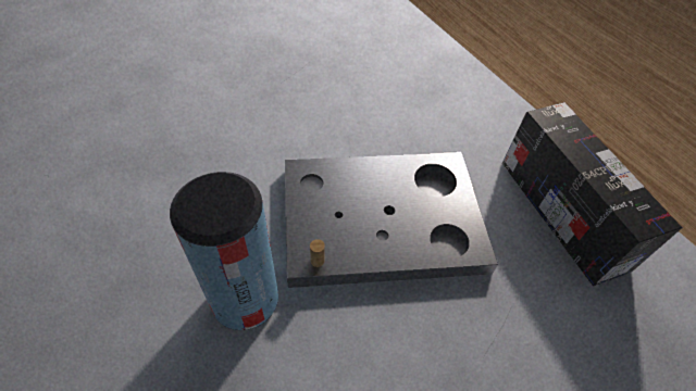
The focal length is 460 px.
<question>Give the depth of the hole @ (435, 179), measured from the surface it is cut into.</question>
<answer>0.6 inches</answer>
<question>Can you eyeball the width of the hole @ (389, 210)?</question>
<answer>0.4 inches</answer>
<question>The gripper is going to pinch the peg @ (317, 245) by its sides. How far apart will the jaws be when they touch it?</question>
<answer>0.5 inches</answer>
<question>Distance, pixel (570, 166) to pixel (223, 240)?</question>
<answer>11.4 inches</answer>
